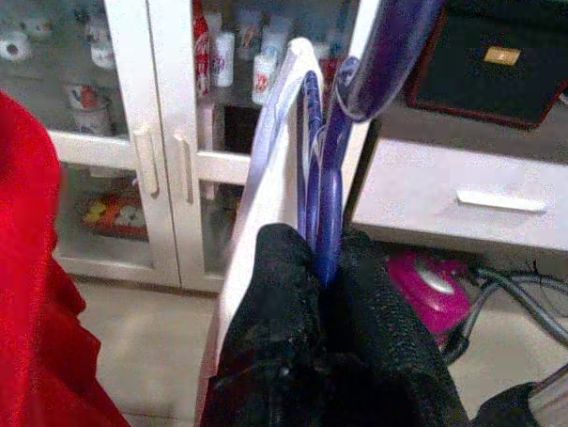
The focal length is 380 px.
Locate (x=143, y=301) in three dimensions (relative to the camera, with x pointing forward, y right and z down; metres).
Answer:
(0.982, -0.363, 0.227)

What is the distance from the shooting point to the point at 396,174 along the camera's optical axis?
1.973 feet

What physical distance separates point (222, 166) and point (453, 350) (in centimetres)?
68.5

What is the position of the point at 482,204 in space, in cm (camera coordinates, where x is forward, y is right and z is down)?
(62.9, 33.1, -1.5)

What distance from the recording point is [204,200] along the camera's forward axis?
2.691ft

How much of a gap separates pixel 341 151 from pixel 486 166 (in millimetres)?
613

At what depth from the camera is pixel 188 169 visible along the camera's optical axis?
704 millimetres

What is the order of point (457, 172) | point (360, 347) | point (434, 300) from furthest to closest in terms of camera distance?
point (434, 300) > point (457, 172) > point (360, 347)

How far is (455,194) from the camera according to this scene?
2.069 feet

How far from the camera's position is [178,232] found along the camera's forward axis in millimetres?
834

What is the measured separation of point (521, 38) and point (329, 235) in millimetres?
625

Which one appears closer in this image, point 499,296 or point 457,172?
point 457,172

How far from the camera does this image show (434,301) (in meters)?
0.81

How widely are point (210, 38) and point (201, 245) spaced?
438mm

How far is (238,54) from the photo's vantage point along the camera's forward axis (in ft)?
2.07

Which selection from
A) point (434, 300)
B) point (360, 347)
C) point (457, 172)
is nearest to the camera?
point (360, 347)

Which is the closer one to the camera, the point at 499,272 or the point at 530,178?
the point at 530,178

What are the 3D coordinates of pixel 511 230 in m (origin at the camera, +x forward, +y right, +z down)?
(0.685, 0.414, 0.031)

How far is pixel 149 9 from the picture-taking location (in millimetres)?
507

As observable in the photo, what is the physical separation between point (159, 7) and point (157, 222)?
1.459ft

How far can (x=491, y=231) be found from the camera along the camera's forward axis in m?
0.68

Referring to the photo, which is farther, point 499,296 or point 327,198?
point 499,296

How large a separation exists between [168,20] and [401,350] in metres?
0.57
